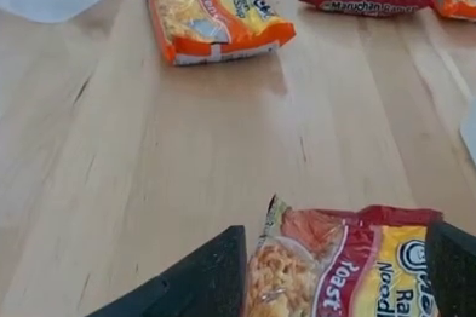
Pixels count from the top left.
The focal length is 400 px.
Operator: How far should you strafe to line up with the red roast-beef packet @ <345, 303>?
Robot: 13 mm to the right
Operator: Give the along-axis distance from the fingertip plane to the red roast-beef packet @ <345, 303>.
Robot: 54 mm
